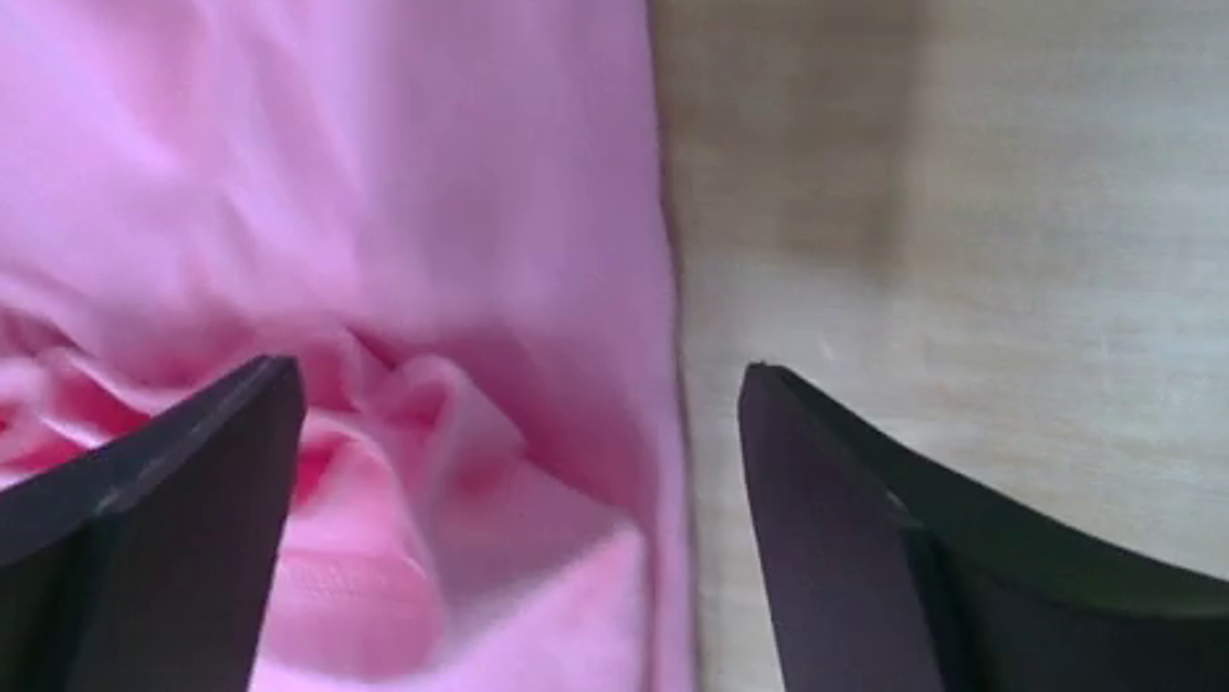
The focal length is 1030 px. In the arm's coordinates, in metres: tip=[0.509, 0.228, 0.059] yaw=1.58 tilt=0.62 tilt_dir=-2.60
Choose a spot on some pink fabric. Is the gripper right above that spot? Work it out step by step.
Pink fabric: pixel (164, 9)
Spot straight below the gripper: (591, 282)
Offset right in the picture ≈ -0.084 m
Offset up in the picture ≈ 0.044 m
Picture right, in the arm's axes = (cos(yaw), sin(yaw)) = (cos(1.58), sin(1.58)) = (-0.009, 1.000)
Picture up, in the arm's axes = (-sin(yaw), cos(yaw)) = (-1.000, -0.009)
Move = offset right * picture right + offset up * picture up = -0.084 * (-0.009, 1.000) + 0.044 * (-1.000, -0.009) = (-0.043, -0.084) m
New position = tip + move = (0.509, 0.228) + (-0.043, -0.084) = (0.466, 0.144) m
Distance to move = sqrt((-0.043)^2 + (-0.084)^2) = 0.094 m
Lined up (within 0.02 m)? 0.094 >= 0.02, so no
